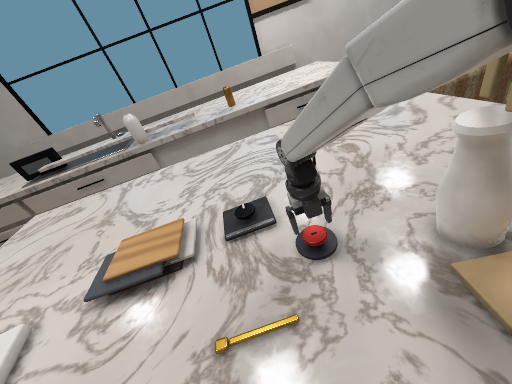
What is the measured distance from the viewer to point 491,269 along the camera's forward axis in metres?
0.362

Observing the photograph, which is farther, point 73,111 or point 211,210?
point 73,111

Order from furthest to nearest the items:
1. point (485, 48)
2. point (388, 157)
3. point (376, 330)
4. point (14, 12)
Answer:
point (14, 12) > point (388, 157) > point (376, 330) > point (485, 48)

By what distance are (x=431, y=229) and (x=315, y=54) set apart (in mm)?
3417

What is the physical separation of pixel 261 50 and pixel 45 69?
8.964ft

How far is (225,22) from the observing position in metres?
2.739

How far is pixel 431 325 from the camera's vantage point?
1.121ft

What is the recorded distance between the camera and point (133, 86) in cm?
291.6

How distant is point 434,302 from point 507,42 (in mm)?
425

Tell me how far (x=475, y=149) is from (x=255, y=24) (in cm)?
330.2

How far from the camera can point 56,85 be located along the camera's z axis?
2.760 m

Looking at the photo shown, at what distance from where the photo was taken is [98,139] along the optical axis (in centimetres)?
319.6

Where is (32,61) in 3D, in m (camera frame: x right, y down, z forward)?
(-2.708, -1.581, 2.600)

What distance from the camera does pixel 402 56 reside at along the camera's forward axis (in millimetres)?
118

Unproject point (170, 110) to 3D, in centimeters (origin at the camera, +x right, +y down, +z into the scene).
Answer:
(-126.3, -120.4, 316.9)

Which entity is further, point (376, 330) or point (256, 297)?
point (256, 297)

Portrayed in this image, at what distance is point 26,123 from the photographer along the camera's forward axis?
9.615ft

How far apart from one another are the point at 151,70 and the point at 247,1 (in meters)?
1.496

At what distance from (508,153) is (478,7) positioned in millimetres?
370

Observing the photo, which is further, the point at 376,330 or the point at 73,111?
the point at 73,111

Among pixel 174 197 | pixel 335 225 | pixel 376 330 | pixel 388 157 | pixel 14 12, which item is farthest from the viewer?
pixel 14 12

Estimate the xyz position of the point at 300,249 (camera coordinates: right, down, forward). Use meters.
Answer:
(0.107, 0.139, 0.518)

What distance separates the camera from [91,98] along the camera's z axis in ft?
9.515
